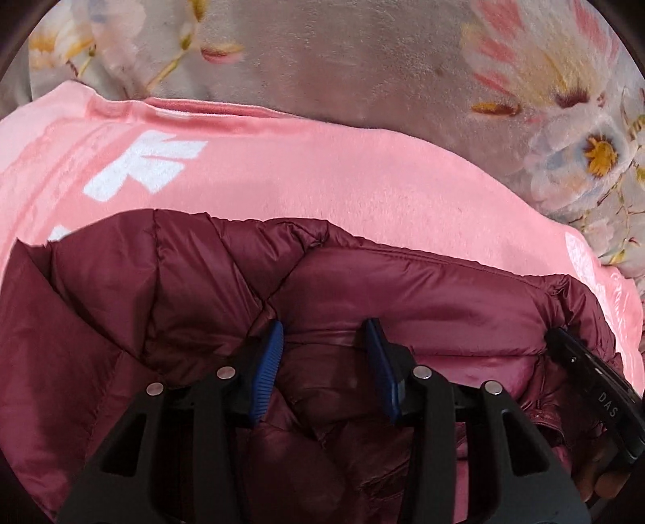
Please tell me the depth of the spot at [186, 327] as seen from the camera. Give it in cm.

roughly 9.1 cm

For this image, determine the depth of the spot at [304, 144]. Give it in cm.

roughly 18.9 cm

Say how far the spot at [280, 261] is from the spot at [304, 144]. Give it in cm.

roughly 12.3 cm

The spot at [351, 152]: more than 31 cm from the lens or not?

no

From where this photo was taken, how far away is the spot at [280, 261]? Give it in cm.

roughly 11.3 cm

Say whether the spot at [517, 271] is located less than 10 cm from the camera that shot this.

no

